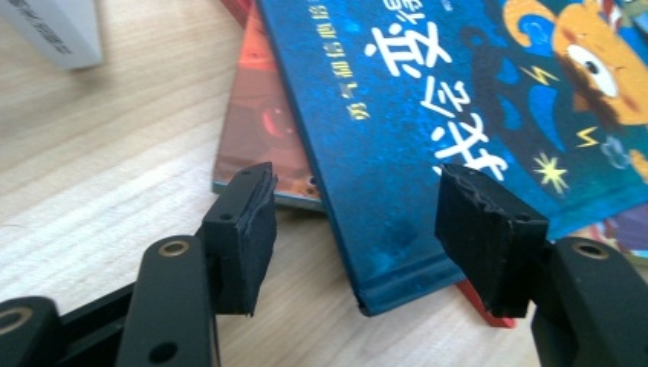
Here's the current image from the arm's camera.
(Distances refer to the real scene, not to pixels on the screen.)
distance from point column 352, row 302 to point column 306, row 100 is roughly 77 mm
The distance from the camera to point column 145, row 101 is 131 mm.
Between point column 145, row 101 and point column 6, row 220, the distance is 60 mm.
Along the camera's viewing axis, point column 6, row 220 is 106 mm out.
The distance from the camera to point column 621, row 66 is 188 mm.
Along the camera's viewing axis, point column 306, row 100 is 109 mm out.
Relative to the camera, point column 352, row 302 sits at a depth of 128 mm.
